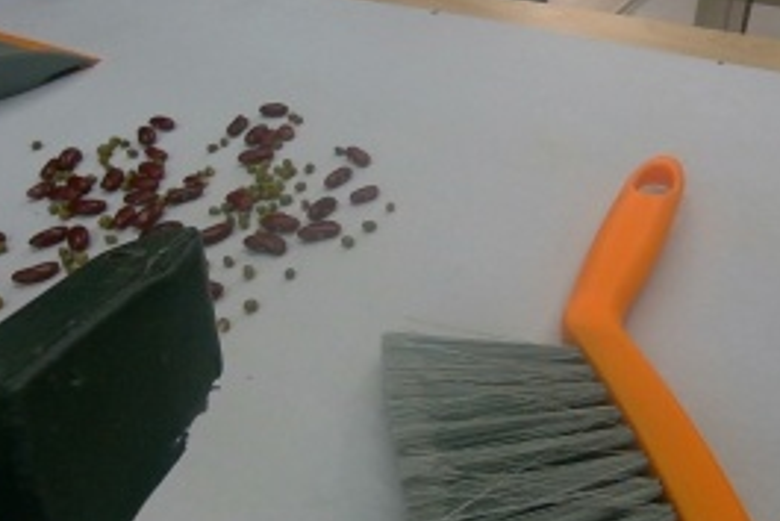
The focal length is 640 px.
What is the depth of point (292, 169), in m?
0.302
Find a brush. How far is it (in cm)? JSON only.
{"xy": [575, 507], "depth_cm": 15.9}
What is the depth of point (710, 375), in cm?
20.4
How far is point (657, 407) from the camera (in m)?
0.175
